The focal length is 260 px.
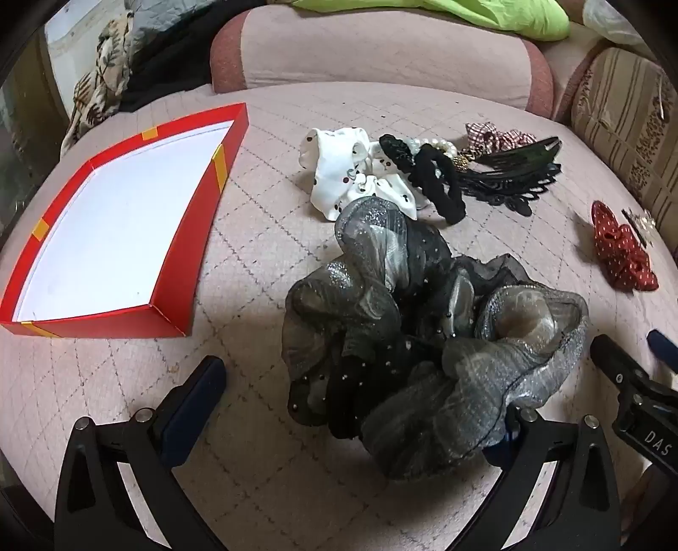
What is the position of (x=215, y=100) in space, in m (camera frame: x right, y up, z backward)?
(-0.197, 0.295, -0.310)

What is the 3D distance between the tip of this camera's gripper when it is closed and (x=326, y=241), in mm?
60

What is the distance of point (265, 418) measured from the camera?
0.302ft

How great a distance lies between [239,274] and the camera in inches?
5.19

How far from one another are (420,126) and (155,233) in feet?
0.883

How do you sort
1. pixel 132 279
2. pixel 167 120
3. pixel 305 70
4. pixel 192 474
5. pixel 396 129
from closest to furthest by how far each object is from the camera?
pixel 192 474
pixel 132 279
pixel 396 129
pixel 167 120
pixel 305 70

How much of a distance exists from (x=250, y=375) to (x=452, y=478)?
97 millimetres

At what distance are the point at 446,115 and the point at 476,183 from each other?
0.167 m

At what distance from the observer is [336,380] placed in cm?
7.3

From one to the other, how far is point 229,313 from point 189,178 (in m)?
0.130

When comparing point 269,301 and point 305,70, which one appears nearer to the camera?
point 269,301

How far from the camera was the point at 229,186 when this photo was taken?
175 mm

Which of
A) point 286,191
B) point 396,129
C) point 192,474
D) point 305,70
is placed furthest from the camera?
point 305,70

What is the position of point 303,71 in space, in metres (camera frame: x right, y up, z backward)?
(-0.067, 0.413, -0.383)

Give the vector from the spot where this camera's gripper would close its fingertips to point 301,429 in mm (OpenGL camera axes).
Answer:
(-14, -23, 40)

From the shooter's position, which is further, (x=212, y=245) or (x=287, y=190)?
(x=287, y=190)

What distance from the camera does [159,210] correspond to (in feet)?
0.499

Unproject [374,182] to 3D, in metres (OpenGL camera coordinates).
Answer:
(0.021, 0.057, -0.138)

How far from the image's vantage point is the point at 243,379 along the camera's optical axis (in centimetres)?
10.1

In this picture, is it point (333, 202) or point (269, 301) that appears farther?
point (333, 202)

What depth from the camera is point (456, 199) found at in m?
0.147

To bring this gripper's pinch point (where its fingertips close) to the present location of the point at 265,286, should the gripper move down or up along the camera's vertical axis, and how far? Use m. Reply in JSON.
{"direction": "up", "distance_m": 0.033}

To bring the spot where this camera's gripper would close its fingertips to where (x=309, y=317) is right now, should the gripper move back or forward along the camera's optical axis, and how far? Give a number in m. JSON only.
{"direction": "back", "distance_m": 0.045}

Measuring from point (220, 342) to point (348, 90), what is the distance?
36.8 cm

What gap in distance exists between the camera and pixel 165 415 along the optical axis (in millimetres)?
62

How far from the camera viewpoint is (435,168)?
0.140m

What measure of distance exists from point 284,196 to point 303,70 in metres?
0.416
